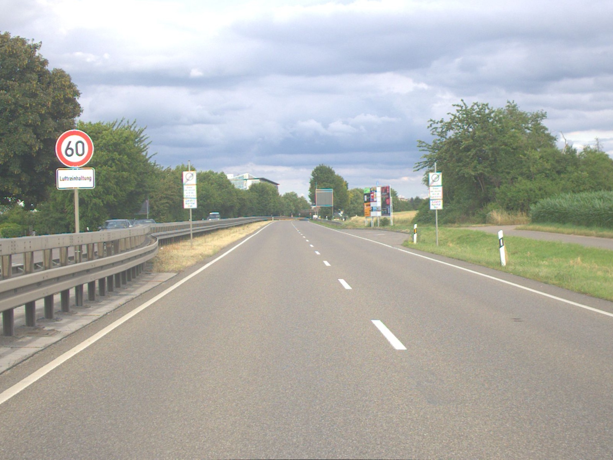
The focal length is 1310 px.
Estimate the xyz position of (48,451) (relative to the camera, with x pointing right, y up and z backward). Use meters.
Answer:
(-1.63, -1.39, -8.31)

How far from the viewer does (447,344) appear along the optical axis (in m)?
15.2

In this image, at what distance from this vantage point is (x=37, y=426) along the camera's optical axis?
942 cm

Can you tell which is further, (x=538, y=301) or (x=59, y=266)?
(x=538, y=301)

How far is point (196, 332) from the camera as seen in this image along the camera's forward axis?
16547mm

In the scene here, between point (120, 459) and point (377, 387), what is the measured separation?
3.73 m

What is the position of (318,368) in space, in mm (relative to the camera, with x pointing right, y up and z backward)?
(119, -1344, -12785)

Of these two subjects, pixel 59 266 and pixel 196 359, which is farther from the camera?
pixel 59 266

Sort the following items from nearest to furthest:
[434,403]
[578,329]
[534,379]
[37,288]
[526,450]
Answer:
[526,450] < [434,403] < [534,379] < [37,288] < [578,329]

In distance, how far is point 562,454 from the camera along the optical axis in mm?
8338

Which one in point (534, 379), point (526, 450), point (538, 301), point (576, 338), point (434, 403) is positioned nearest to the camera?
point (526, 450)

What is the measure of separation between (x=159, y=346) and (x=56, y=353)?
1.27 metres

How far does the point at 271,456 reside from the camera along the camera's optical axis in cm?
816

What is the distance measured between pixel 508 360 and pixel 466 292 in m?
11.5

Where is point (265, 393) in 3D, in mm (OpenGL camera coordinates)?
(-343, -1363, -11022)

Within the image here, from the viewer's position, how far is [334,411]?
1016 cm

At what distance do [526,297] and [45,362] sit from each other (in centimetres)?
1229

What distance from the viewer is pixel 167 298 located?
76.2 ft

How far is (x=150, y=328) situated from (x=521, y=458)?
946 cm

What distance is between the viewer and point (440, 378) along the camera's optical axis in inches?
478

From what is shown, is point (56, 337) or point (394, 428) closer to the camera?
point (394, 428)

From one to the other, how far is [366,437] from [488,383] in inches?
122

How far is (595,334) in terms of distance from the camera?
1648 centimetres
